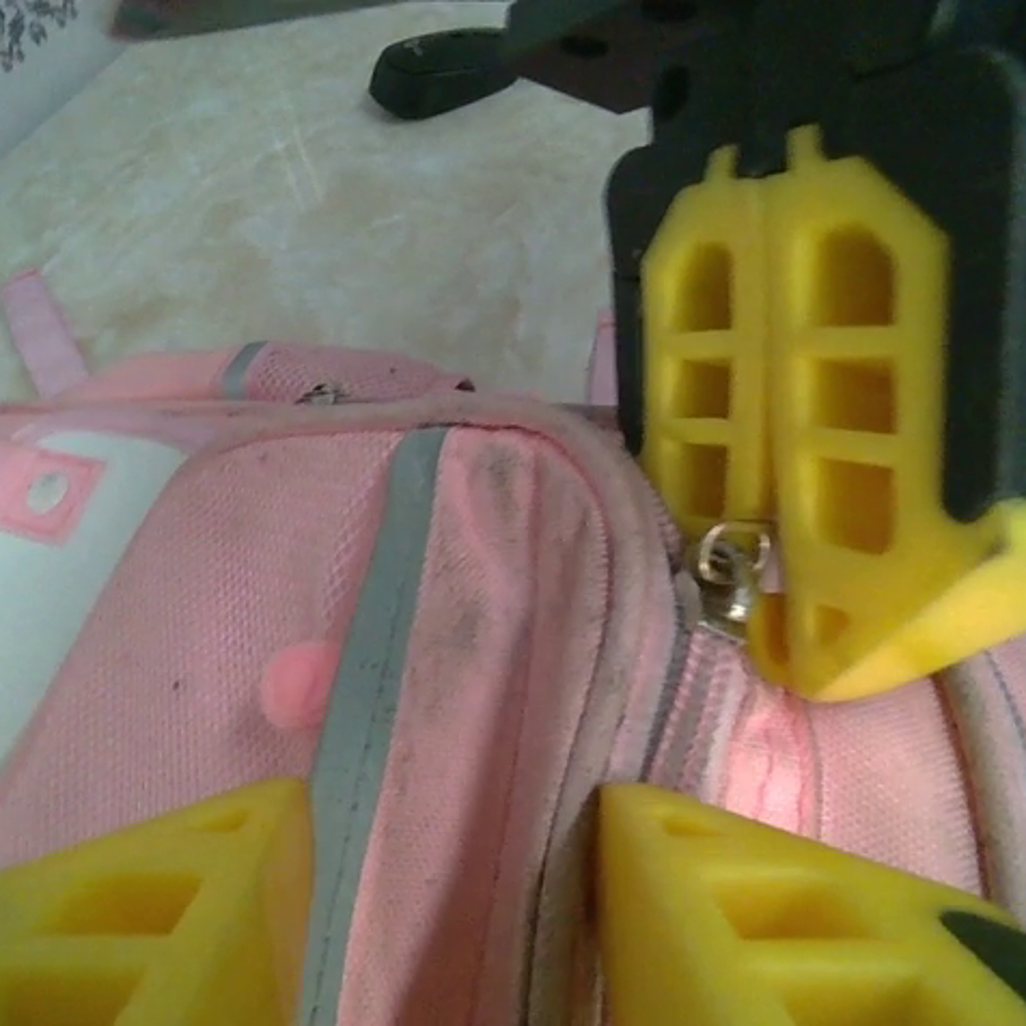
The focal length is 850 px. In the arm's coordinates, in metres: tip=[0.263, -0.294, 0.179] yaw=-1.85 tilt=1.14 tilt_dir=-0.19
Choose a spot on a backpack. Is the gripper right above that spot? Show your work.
Backpack: at (384, 520)
Spot straight below the gripper: (464, 847)
Offset right in the picture ≈ -0.011 m
Offset up in the picture ≈ 0.046 m
Picture right, in the arm's axes = (cos(yaw), sin(yaw)) = (cos(-1.85), sin(-1.85)) = (-0.276, -0.961)
Picture up, in the arm's axes = (-sin(yaw), cos(yaw)) = (0.961, -0.276)
Move = offset right * picture right + offset up * picture up = -0.011 * (-0.276, -0.961) + 0.046 * (0.961, -0.276) = (0.047, -0.002) m
Target = tip + move = (0.263, -0.294) + (0.047, -0.002) = (0.310, -0.296) m
Length of the move = sqrt(0.047^2 + (-0.002)^2) = 0.047 m
Lined up (within 0.02 m)? 0.047 >= 0.02, so no
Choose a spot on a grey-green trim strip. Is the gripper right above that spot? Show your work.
Grey-green trim strip: at (356, 740)
Spot straight below the gripper: (464, 847)
Offset right in the picture ≈ -0.014 m
Offset up in the picture ≈ 0.014 m
Picture right, in the arm's axes = (cos(yaw), sin(yaw)) = (cos(-1.85), sin(-1.85)) = (-0.276, -0.961)
Picture up, in the arm's axes = (-sin(yaw), cos(yaw)) = (0.961, -0.276)
Move = offset right * picture right + offset up * picture up = -0.014 * (-0.276, -0.961) + 0.014 * (0.961, -0.276) = (0.017, 0.010) m
Target = tip + move = (0.263, -0.294) + (0.017, 0.010) = (0.280, -0.284) m
Length of the move = sqrt(0.017^2 + 0.010^2) = 0.01972 m
Lined up (within 0.02 m)? 0.01972 < 0.02, so yes
